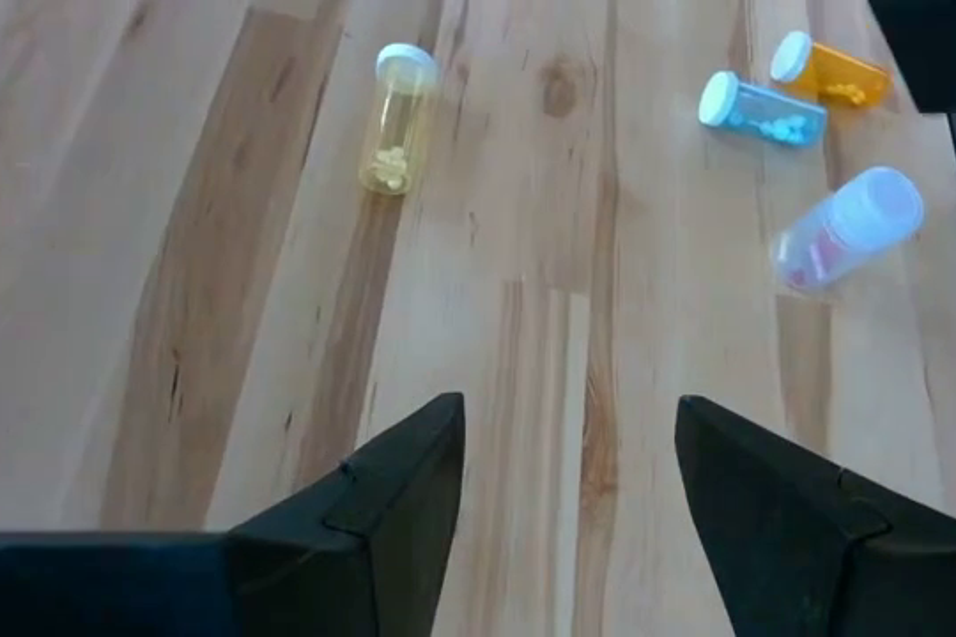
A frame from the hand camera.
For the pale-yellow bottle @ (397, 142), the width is 1.0 inches.
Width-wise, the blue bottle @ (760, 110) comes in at 1.0 inches.
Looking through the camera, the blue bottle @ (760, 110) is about 11.7 inches away.
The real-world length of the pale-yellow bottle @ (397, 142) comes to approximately 2.6 inches.
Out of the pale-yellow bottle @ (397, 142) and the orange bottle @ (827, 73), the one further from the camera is the orange bottle.
